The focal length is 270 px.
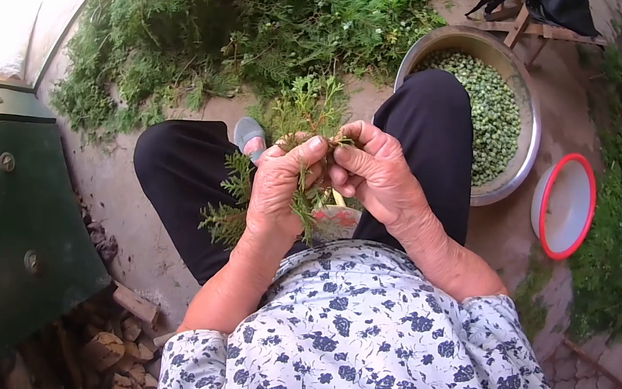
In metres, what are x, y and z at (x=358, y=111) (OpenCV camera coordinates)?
(0.131, -0.229, 0.705)

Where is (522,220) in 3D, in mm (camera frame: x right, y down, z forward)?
(761, 113, 736)

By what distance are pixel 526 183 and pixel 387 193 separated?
0.82m

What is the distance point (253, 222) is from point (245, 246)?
2.9 centimetres

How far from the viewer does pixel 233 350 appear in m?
0.22

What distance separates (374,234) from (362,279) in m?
0.15

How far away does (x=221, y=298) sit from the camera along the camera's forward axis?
0.896ft

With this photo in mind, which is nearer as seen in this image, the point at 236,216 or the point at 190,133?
the point at 236,216

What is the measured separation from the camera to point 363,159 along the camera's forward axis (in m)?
0.26

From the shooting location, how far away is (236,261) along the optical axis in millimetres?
271

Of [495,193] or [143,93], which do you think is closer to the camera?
[495,193]

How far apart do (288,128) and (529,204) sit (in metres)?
0.88

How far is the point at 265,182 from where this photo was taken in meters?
0.25

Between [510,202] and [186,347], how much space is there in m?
0.97

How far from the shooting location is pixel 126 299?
32.12 inches

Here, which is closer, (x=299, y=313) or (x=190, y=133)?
(x=299, y=313)

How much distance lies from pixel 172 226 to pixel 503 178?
30.99 inches

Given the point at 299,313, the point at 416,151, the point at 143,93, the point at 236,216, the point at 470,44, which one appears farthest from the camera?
the point at 143,93

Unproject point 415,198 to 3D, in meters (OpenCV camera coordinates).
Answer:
(0.104, 0.006, 0.253)

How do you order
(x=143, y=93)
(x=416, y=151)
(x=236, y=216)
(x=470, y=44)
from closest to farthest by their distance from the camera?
(x=236, y=216)
(x=416, y=151)
(x=470, y=44)
(x=143, y=93)

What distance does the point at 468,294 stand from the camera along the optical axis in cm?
26.7

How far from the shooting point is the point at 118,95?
0.74 metres

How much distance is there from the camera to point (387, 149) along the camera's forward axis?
10.47 inches
